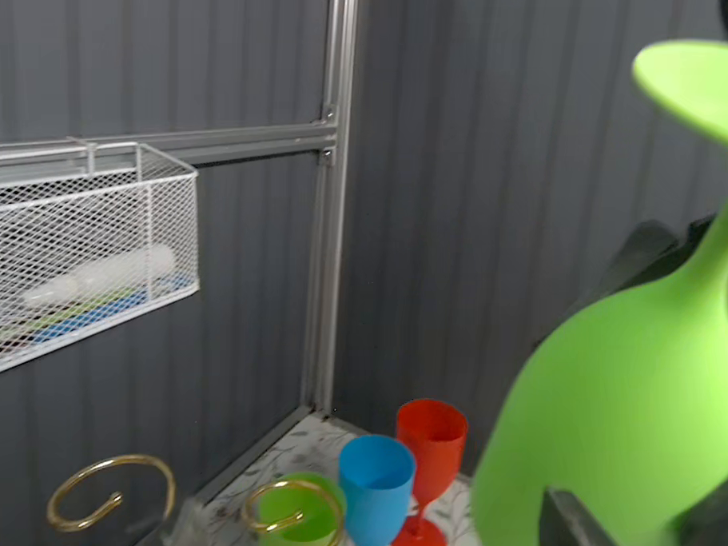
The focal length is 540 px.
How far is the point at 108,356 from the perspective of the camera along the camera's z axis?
606mm

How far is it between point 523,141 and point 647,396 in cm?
61.5

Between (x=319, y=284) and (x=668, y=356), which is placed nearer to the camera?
(x=668, y=356)

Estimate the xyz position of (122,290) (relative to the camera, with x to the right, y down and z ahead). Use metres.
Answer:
(-0.203, 0.012, 0.459)

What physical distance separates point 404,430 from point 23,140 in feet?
1.59

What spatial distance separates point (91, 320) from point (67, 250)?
0.174ft

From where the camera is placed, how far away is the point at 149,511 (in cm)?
72.9

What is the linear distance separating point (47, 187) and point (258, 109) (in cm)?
31.2

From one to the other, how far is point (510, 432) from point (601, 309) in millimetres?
51

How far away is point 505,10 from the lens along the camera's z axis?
0.69m

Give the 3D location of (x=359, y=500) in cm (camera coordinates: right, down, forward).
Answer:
(-0.5, 21.2, 56.9)

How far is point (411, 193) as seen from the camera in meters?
0.82

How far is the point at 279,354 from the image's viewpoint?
904 mm

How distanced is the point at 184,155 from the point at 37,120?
15.7 cm

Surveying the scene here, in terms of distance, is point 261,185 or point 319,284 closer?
point 261,185

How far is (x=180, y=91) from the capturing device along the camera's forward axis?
23.22 inches

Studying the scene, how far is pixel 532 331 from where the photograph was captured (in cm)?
78.4

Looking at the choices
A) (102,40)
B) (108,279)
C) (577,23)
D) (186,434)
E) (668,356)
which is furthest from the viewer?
(186,434)

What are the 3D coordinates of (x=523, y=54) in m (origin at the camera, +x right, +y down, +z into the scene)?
(0.213, -0.273, 0.689)

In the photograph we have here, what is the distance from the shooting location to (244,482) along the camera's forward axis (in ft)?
2.61

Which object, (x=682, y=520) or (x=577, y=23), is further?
(x=577, y=23)

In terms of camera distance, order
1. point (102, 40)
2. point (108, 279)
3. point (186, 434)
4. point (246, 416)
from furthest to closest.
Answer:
point (246, 416) → point (186, 434) → point (102, 40) → point (108, 279)

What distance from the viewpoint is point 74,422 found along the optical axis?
590mm
